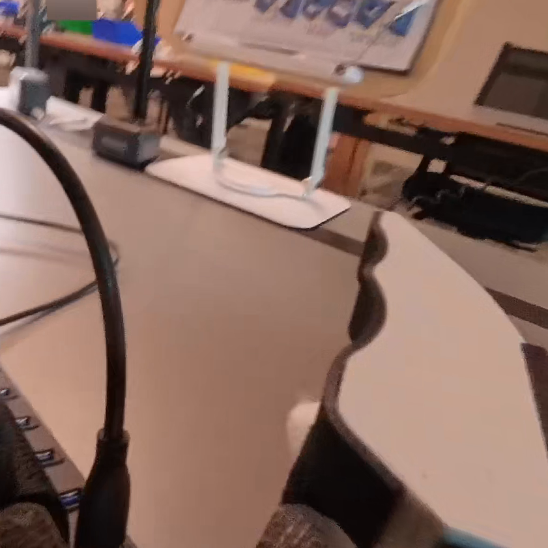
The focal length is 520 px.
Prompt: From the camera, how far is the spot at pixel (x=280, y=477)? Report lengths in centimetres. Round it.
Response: It's 25 centimetres away.

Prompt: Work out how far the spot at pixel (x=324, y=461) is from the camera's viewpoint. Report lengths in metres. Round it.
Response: Its depth is about 0.08 metres.

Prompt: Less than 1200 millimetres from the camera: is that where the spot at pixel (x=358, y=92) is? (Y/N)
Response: Y

